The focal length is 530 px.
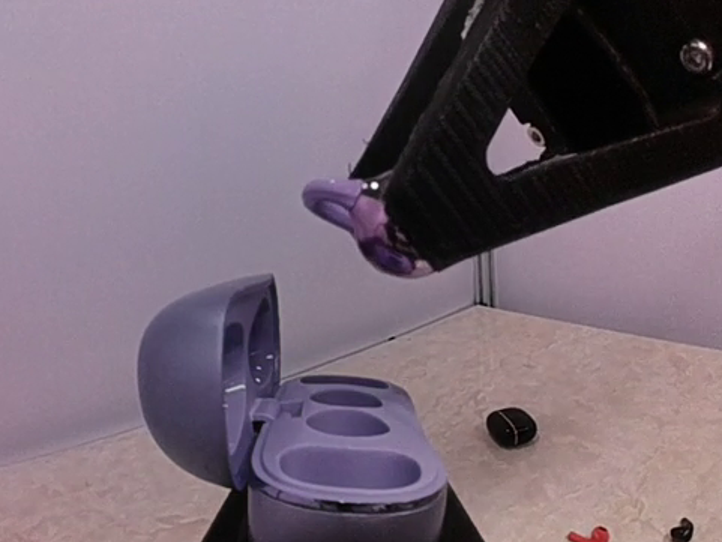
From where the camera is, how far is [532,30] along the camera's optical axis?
7.5 cm

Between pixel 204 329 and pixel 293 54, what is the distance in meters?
0.728

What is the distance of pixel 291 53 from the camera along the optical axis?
710 millimetres

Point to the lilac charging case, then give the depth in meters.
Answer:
[338, 470], 0.069 meters

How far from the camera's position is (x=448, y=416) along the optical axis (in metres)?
0.578

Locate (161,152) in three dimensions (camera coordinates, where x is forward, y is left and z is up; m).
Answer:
(0.613, 0.247, 0.145)

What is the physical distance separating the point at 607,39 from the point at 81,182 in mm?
600

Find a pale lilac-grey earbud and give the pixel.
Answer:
(359, 215)

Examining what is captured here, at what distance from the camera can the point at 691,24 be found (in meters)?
0.075

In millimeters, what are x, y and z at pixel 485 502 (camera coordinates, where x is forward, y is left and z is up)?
(421, -108, -199)

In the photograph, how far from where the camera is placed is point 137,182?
0.598 metres

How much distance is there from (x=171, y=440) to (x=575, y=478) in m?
0.461

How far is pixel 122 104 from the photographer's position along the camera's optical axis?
1.874 ft

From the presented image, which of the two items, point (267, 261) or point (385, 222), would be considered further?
point (267, 261)

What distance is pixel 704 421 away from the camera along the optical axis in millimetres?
471

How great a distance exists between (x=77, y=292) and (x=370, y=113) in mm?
509

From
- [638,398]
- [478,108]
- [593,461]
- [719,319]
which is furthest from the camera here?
[719,319]

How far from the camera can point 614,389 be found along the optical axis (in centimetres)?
57.9

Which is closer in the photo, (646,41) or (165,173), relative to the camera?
(646,41)
